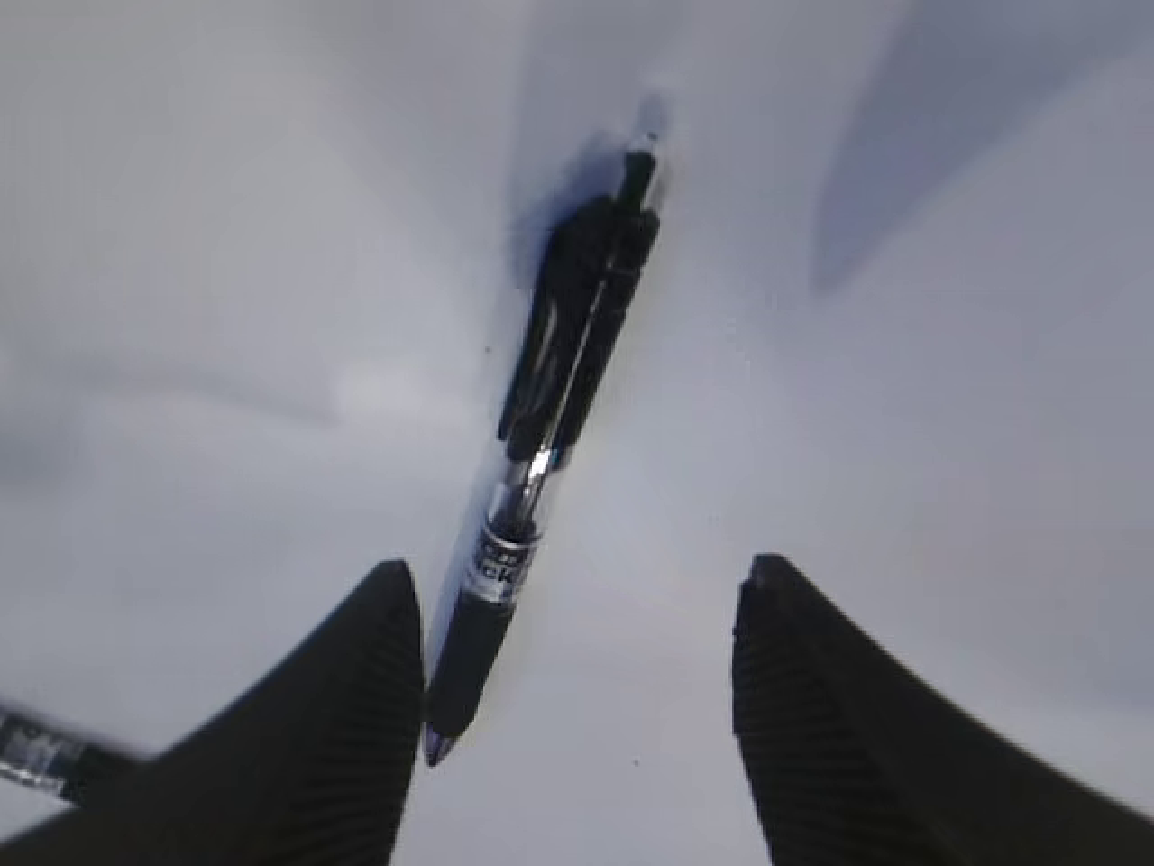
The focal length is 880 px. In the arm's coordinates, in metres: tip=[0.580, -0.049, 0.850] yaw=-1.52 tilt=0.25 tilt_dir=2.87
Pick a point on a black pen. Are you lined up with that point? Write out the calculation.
Black pen: at (558, 386)
Where the gripper would land: (587, 403)
Error right in the picture ≈ -0.005 m
Error up in the picture ≈ 0.003 m
Picture right, in the arm's axes = (cos(yaw), sin(yaw)) = (cos(-1.52), sin(-1.52)) = (0.051, -0.999)
Picture up, in the arm's axes = (-sin(yaw), cos(yaw)) = (0.999, 0.051)
Move = error right × picture right + error up × picture up = -0.005 × (0.051, -0.999) + 0.003 × (0.999, 0.051) = (0.003, 0.005) m
Goal = tip + move = (0.580, -0.049) + (0.003, 0.005) = (0.583, -0.044) m
Distance to move = √(0.003² + 0.005²) = 0.006 m
Lined up (within 0.02 m)? 0.006 < 0.02, so yes
